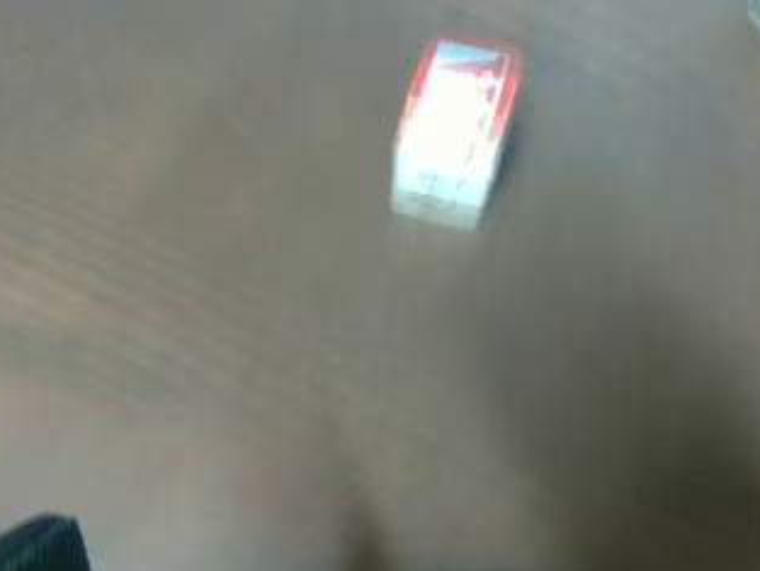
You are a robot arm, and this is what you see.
<question>Am I right that the block located at (x=450, y=144) is wider than 15 mm?</question>
<answer>yes</answer>
<question>What would the block located at (x=450, y=144) measure tip to tip? [mm]</question>
<answer>60 mm</answer>
<question>What's the range from the camera to the block located at (x=450, y=144)? [mm]</question>
<answer>234 mm</answer>
